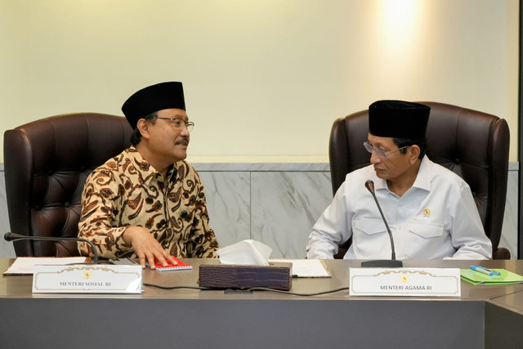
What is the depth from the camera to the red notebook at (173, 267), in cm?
461.3
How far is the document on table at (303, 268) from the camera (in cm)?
463.2
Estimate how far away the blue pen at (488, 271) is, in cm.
443.8
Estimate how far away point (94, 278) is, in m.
4.111
